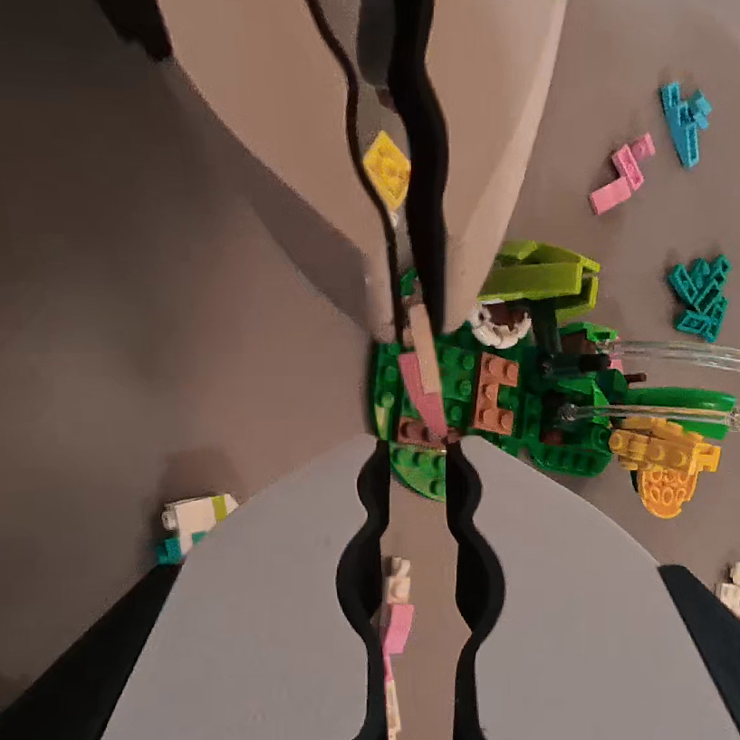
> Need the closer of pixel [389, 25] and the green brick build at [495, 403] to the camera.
Pixel [389, 25], I think.
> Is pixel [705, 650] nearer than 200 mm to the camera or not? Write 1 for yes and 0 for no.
1
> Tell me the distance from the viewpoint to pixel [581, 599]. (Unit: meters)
The depth is 0.084 m.
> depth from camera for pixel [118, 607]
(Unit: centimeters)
8.7 cm.
